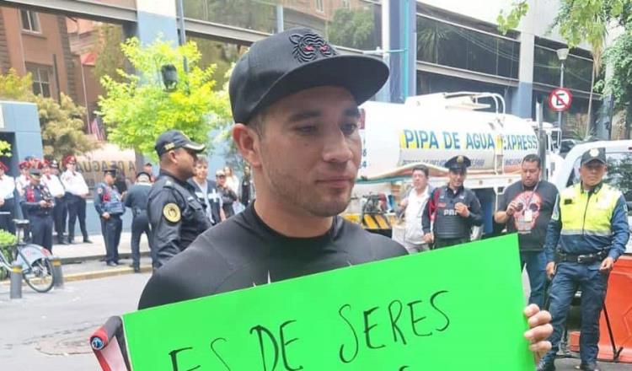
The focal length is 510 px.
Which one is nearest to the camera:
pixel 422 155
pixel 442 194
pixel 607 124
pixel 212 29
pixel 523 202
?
pixel 523 202

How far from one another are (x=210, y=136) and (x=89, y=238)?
4.30 meters

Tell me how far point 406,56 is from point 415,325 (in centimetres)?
1699

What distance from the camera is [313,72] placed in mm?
1100

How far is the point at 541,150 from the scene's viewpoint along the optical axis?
9.79 meters

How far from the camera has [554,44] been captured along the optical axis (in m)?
30.8

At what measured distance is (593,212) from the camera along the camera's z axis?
4277 mm

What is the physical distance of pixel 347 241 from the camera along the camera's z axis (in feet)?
4.32

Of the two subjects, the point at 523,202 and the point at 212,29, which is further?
the point at 212,29

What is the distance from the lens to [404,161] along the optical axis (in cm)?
923

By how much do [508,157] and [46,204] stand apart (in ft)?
33.2

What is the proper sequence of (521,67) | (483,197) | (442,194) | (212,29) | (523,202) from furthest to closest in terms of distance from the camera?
(521,67)
(212,29)
(483,197)
(442,194)
(523,202)

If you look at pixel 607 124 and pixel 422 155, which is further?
pixel 607 124

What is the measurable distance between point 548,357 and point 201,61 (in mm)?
13607

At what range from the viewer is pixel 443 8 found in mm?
23109

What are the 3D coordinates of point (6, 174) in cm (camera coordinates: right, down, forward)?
(-733, -27, 1212)

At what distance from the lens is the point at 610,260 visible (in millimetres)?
4133

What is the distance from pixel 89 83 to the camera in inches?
549

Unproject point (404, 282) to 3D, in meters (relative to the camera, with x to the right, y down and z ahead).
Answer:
(0.21, 0.23, 1.21)

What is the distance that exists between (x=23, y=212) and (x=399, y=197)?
7.54 m

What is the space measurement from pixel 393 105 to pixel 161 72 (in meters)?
5.04

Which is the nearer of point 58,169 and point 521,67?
point 58,169

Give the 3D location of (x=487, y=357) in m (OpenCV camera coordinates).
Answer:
(0.42, 0.42, 1.26)
